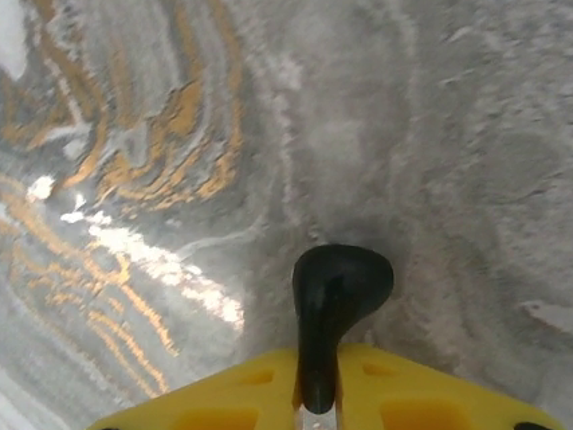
Compute the displacement from the fingertips to the black stemmed earbud near (334, 285) in the end-effector frame.
right 0.003 m / up 0.018 m / forward 0.001 m
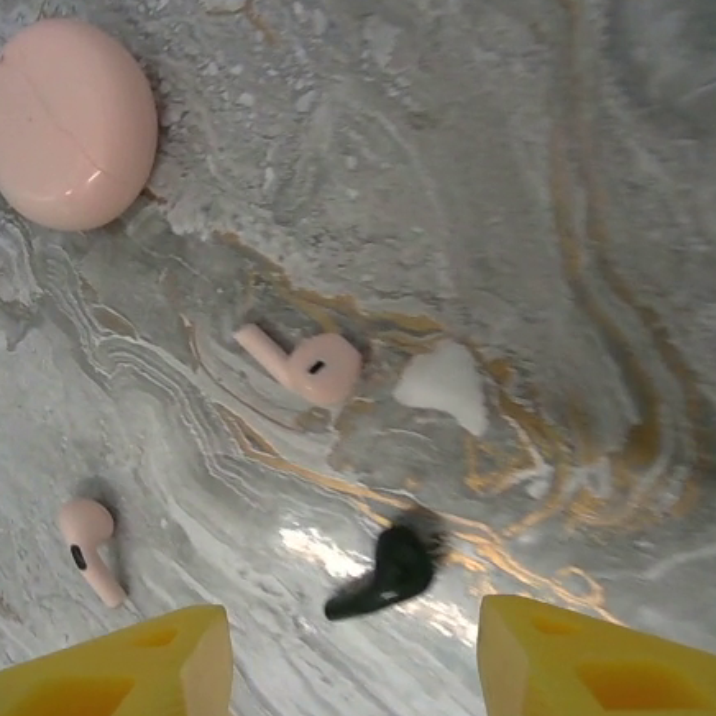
Compute the displacement from the fingertips to the small white fragment near (444, 386) in the end-effector frame.
(A) left 0.021 m / up 0.012 m / forward 0.058 m
(B) right 0.021 m / up 0.012 m / forward 0.058 m
B
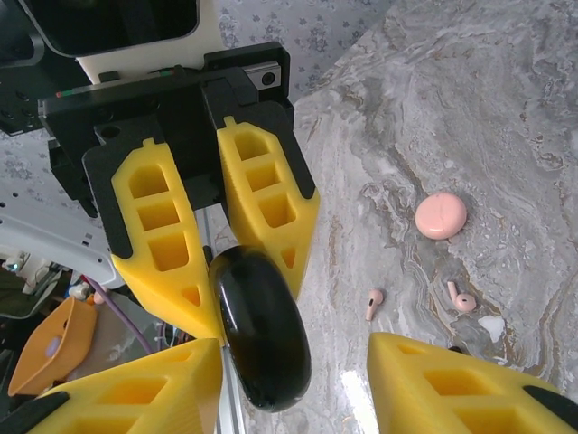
Compute the displacement from the fingertips to the black case near (258, 327) in the end-effector frame.
left 0.009 m / up 0.011 m / back 0.003 m
